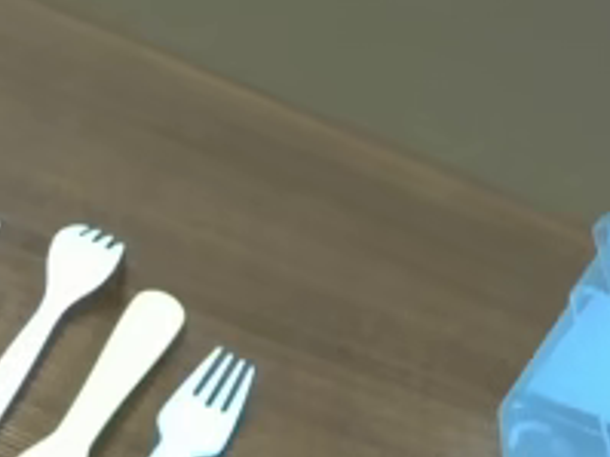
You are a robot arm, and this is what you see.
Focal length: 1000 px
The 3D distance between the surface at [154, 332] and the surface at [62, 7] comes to 306 mm.
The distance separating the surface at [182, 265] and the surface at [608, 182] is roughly 316 mm.
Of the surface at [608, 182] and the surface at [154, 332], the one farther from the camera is the surface at [608, 182].
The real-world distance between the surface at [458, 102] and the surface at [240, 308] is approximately 254 mm.
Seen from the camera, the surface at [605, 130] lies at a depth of 630 mm.
